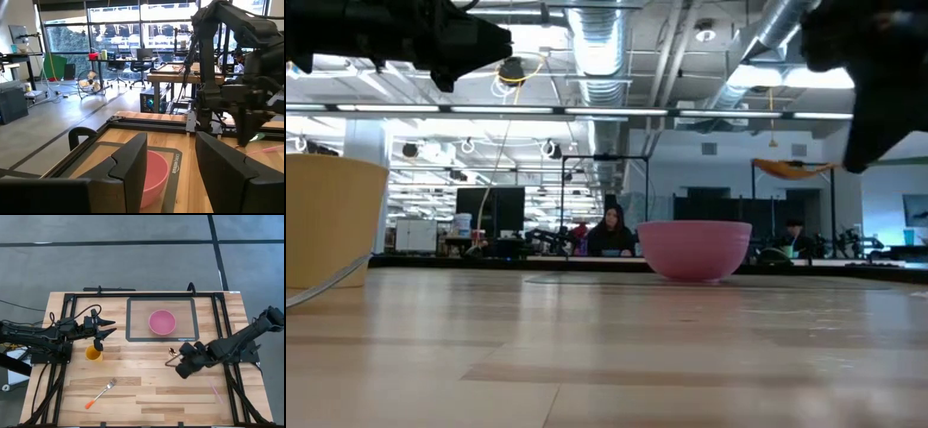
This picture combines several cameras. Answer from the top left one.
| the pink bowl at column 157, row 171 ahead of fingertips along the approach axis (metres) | 0.263 |
